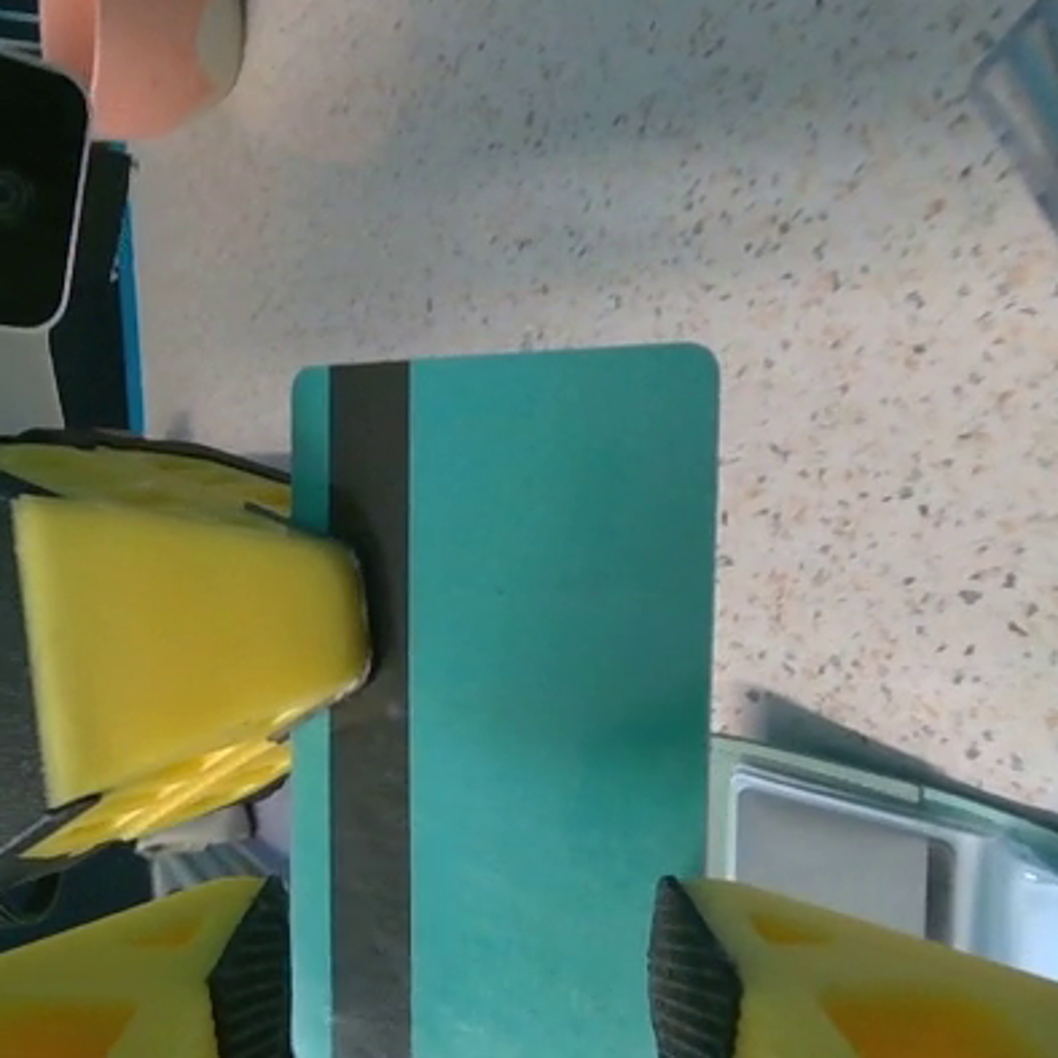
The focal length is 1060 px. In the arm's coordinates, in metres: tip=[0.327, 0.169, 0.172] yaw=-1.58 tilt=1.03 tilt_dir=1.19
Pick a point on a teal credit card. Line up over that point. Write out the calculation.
Teal credit card: at (533, 581)
Going straight down, the gripper lands at: (626, 875)
Offset right in the picture ≈ -0.012 m
Offset up in the picture ≈ 0.027 m
Picture right, in the arm's axes = (cos(yaw), sin(yaw)) = (cos(-1.58), sin(-1.58)) = (-0.009, -1.000)
Picture up, in the arm's axes = (-sin(yaw), cos(yaw)) = (1.000, -0.009)
Move = offset right × picture right + offset up × picture up = -0.012 × (-0.009, -1.000) + 0.027 × (1.000, -0.009) = (0.027, 0.012) m
Goal = tip + move = (0.327, 0.169) + (0.027, 0.012) = (0.354, 0.181) m
Length of the move = √(0.027² + 0.012²) = 0.030 m
Lined up before the move (within 0.02 m)? 0.030 ≥ 0.02, so no
